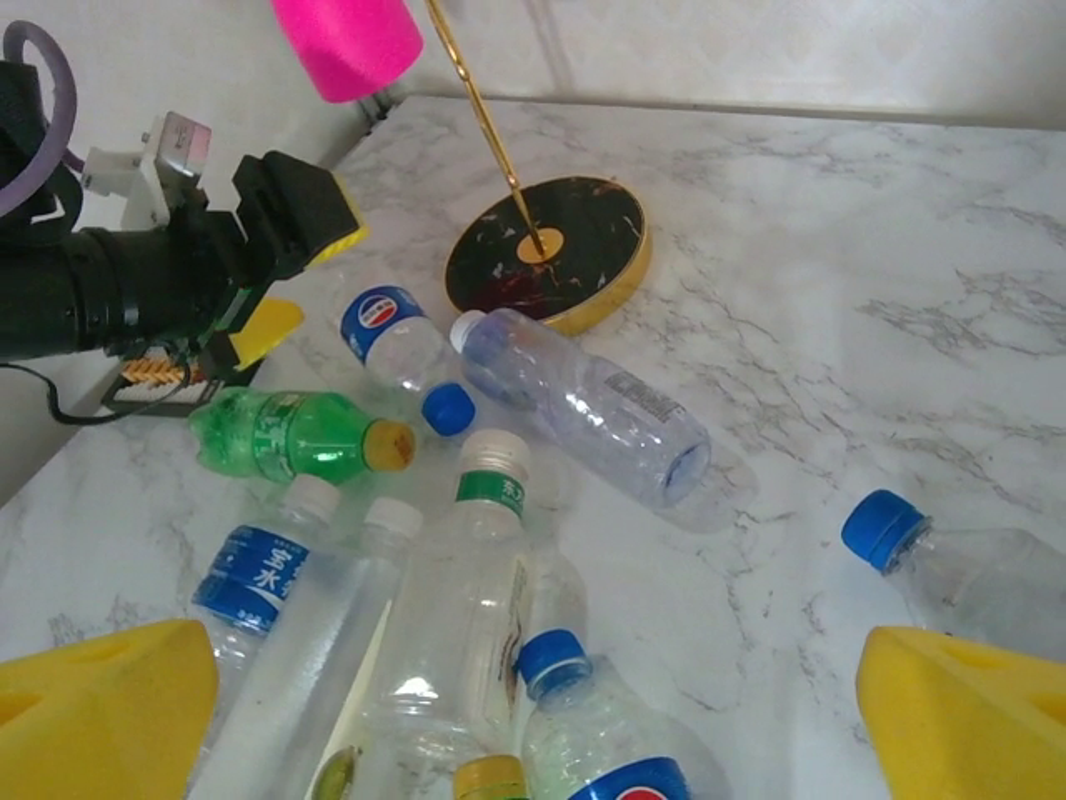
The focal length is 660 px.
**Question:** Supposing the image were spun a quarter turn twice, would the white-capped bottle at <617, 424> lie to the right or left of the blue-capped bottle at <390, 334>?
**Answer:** Left

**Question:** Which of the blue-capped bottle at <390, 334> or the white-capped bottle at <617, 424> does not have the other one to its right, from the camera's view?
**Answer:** The white-capped bottle

